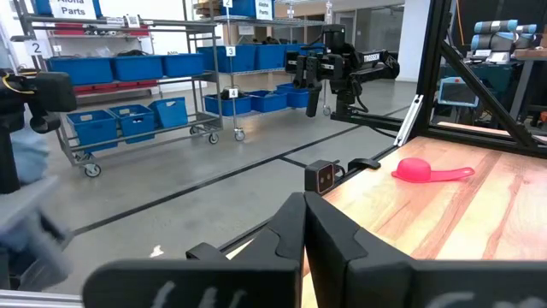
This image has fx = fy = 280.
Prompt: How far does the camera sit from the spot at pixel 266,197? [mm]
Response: 2011

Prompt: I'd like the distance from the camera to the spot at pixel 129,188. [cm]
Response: 216.8

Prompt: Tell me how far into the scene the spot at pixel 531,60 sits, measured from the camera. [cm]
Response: 221.0

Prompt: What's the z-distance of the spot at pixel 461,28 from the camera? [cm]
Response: 296.8

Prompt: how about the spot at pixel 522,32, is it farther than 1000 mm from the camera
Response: Yep.

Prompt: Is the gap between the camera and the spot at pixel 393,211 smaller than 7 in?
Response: Nope.

